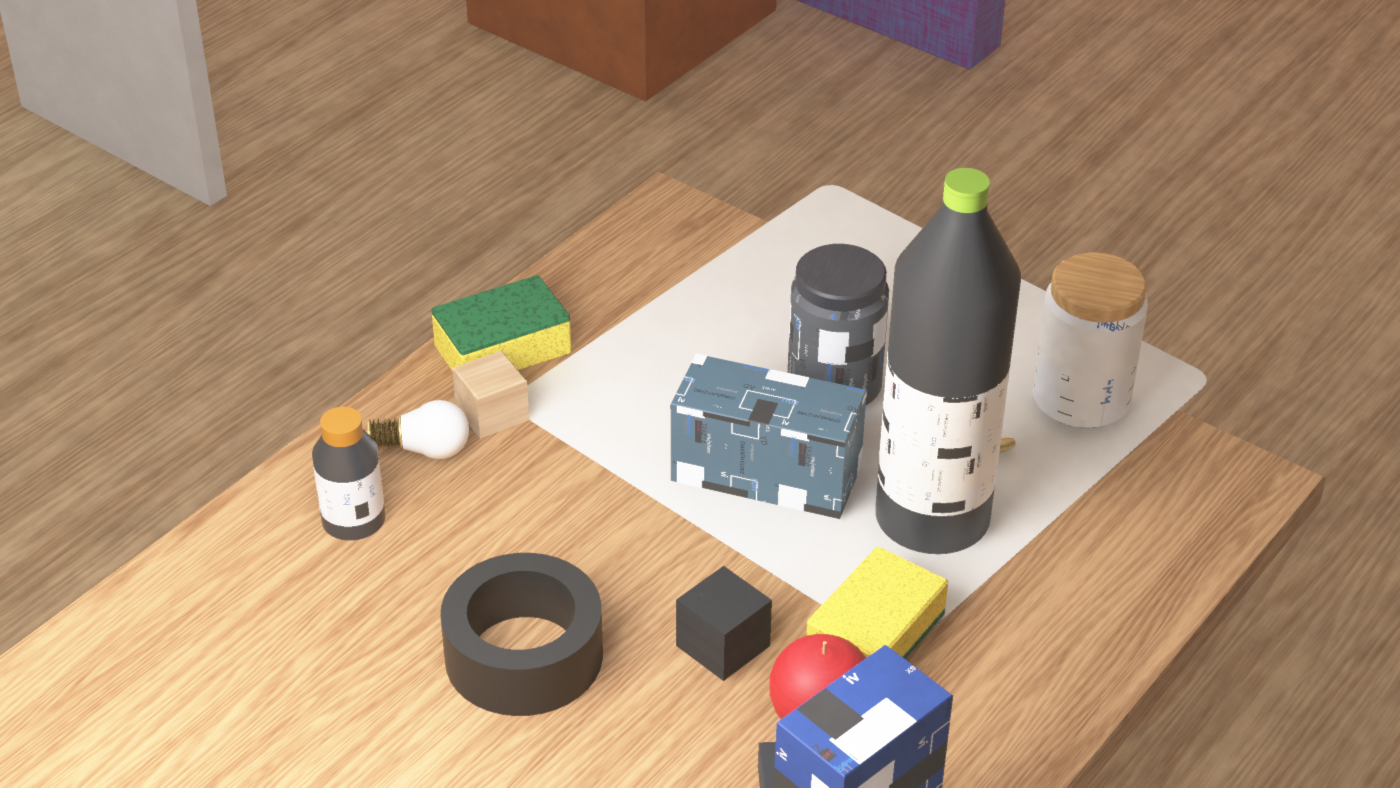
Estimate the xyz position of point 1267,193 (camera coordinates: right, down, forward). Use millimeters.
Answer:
(841, -297, 3357)

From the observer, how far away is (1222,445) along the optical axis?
1.791m

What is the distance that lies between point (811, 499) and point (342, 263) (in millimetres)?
1629

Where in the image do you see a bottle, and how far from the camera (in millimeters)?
(348,476), 1660 millimeters

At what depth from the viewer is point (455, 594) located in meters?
1.595

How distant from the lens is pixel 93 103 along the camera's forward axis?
11.027 feet

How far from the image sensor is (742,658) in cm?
160.3

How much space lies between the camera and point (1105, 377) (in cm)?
176.3

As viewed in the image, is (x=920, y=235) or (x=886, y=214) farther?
(x=886, y=214)

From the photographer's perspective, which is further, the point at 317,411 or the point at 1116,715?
the point at 317,411

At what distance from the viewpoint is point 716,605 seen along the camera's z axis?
1589 mm

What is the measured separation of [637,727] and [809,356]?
14.19 inches

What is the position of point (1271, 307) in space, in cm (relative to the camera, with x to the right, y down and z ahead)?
(79.5, -12.0, 315.3)

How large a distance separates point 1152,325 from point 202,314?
131.0 centimetres

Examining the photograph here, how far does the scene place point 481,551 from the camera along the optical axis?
5.562 ft

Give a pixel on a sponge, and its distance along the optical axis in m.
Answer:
[883, 605], 1.607 m

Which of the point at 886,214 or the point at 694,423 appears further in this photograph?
the point at 886,214

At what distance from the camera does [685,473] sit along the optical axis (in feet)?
5.719

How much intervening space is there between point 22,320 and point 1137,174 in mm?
1626
